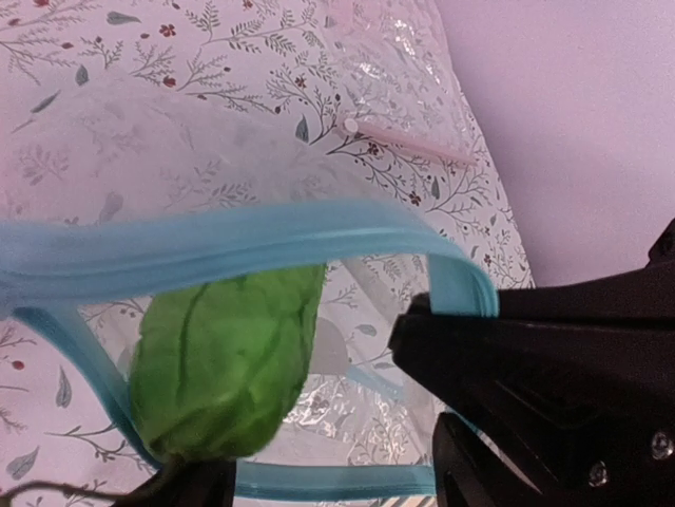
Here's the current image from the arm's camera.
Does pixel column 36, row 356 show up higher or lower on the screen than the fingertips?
higher
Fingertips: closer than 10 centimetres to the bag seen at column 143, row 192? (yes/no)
no
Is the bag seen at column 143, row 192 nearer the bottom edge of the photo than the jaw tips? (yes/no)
no
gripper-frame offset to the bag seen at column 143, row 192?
13.4 centimetres to the left; 2.5 centimetres up; 15.8 centimetres forward
